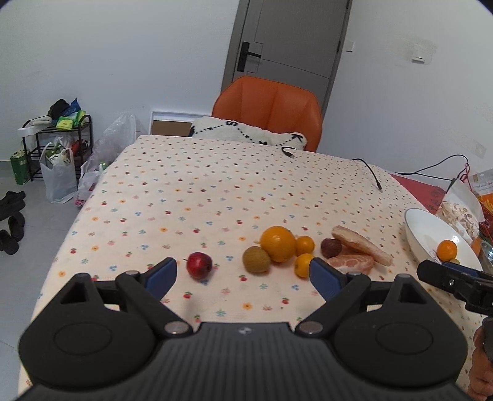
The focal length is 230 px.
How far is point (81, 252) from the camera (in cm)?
18.7
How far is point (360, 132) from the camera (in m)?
1.341
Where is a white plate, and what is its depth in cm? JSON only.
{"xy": [427, 230], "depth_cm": 33.9}
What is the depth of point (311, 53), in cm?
144.2
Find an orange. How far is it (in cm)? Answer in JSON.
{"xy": [278, 241], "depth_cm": 22.1}
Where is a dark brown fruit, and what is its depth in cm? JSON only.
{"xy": [331, 247], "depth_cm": 25.2}
